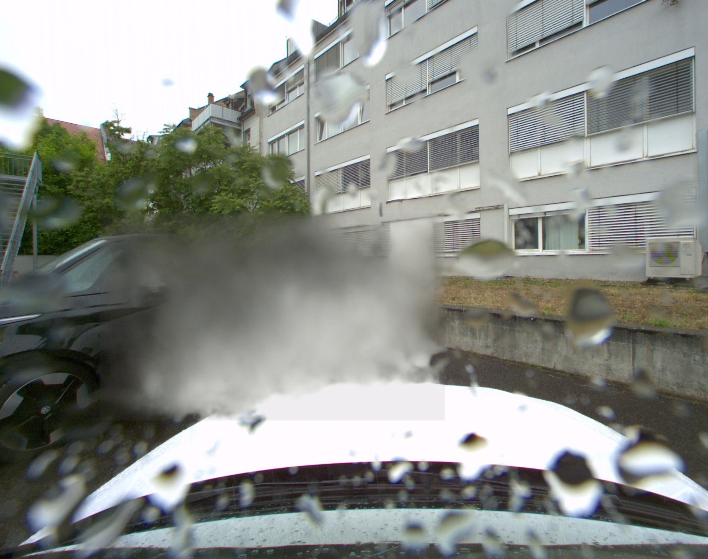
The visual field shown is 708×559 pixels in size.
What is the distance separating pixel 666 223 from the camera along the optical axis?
7.62m

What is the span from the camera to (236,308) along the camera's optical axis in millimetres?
4155

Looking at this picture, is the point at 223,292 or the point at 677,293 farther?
the point at 677,293

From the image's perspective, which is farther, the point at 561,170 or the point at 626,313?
the point at 561,170

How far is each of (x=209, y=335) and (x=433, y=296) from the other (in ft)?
13.8

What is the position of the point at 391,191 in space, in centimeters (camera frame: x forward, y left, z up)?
(1377, -162, 362)

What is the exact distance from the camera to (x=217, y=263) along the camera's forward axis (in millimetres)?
4013

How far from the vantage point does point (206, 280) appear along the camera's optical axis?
406 cm

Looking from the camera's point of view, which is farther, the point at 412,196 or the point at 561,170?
the point at 412,196

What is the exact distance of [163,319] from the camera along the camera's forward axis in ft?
11.8

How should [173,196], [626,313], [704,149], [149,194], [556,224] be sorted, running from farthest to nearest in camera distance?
[173,196]
[149,194]
[556,224]
[704,149]
[626,313]

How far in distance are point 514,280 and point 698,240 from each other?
12.9 ft

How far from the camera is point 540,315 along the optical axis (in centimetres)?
428

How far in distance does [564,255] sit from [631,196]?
2.07 m

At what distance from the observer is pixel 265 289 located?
431cm

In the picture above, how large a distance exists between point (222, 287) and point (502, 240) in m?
8.72

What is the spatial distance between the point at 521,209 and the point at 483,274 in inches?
88.8

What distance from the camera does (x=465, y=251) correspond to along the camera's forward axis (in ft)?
37.0

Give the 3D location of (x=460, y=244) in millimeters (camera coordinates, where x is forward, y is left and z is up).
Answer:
(11409, -3762, 1205)

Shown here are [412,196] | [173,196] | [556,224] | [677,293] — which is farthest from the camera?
[173,196]

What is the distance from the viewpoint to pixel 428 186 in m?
12.3

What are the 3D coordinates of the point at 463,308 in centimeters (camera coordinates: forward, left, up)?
(517, -174, -45)

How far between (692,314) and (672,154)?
5440mm
